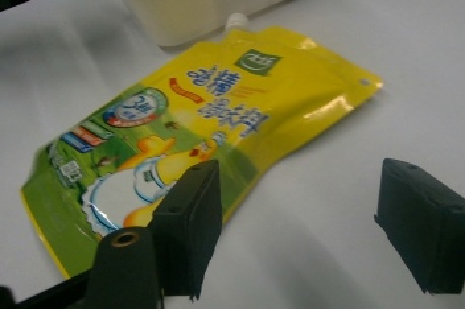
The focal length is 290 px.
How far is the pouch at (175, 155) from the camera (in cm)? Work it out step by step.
Physical span ≈ 19.7 cm
Endpoints: (45, 245), (328, 50)
Span in pixels = √((328 − 45)² + (245 − 50)²) = 344 px
Depth = focal length × physical span / span in pixels = 290 × 19.7 / 344 = 16.6 cm
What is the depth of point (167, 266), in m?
0.069
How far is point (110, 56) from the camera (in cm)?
26.5
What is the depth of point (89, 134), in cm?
17.6
